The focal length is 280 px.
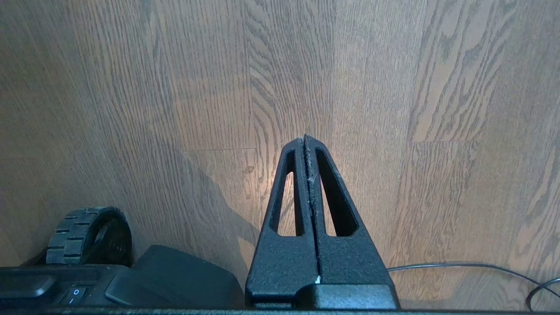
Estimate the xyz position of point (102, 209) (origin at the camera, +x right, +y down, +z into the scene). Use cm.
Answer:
(-29.8, 8.1, 46.9)

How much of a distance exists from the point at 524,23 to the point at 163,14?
50.8 cm

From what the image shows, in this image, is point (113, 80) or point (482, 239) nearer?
point (113, 80)

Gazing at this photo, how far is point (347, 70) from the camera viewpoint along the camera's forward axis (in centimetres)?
41.7

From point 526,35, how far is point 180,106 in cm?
52.3

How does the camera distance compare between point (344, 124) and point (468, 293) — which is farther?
point (468, 293)

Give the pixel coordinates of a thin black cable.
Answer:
[472,265]

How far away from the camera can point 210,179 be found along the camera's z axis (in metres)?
0.498

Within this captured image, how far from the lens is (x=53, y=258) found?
0.408 meters

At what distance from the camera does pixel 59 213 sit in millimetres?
532

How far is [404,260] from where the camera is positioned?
56.4 cm

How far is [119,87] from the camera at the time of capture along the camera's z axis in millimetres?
434

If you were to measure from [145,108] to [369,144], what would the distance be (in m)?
0.368

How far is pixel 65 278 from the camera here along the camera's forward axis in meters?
0.351

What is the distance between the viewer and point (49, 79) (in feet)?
1.409

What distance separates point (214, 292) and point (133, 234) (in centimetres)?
20.2

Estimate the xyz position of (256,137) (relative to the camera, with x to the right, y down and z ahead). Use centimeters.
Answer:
(-4.0, -3.8, 46.5)

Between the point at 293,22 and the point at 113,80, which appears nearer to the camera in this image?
the point at 293,22
